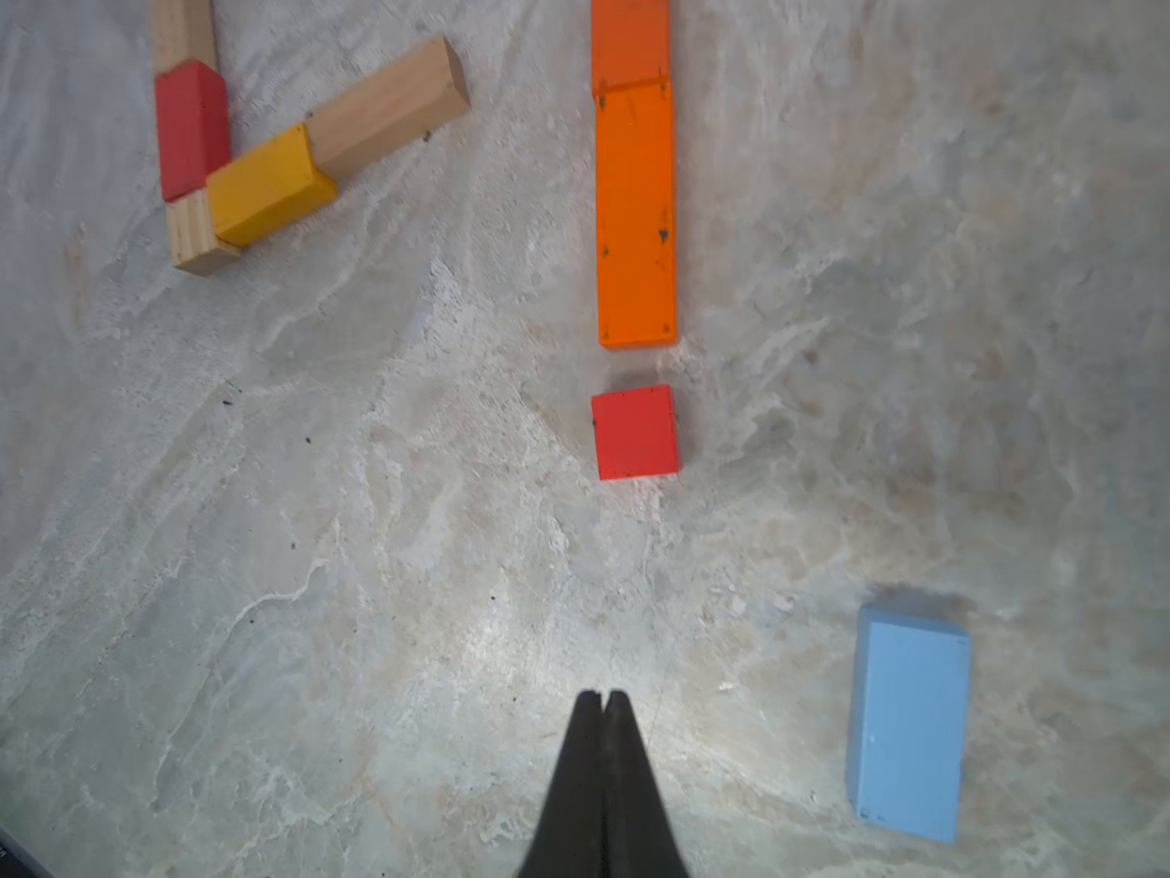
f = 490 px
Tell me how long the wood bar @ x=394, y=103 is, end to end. Maybe 0.080 m.
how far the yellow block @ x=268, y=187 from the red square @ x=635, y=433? Straight line: 0.205 m.
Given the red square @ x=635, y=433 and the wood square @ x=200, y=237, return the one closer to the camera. Going with the red square.
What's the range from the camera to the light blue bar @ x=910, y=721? Approximately 0.160 m.
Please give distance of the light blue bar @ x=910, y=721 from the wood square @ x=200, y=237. Around 0.357 m.
